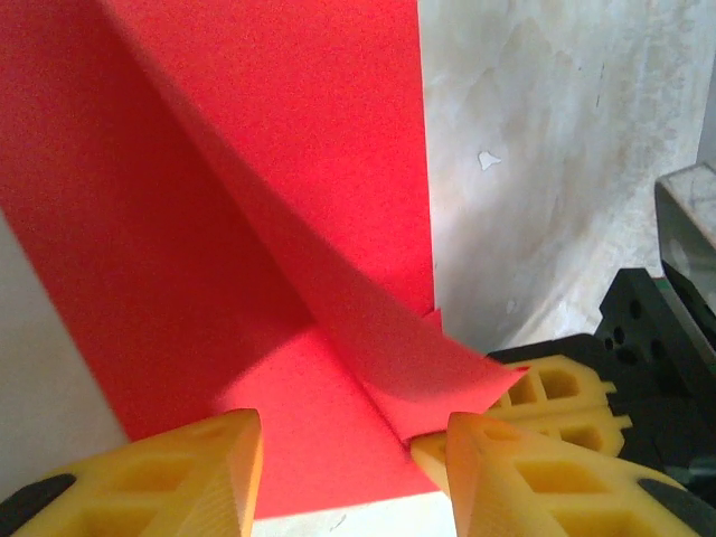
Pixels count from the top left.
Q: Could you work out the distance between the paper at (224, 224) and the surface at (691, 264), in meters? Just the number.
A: 0.119
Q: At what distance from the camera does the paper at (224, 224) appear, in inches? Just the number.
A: 3.6
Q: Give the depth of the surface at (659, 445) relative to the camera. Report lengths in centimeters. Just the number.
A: 11.6
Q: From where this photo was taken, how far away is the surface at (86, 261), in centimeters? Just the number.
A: 7.4
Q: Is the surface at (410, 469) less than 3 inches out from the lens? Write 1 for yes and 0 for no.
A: 0
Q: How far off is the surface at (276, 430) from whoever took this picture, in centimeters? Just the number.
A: 11.2
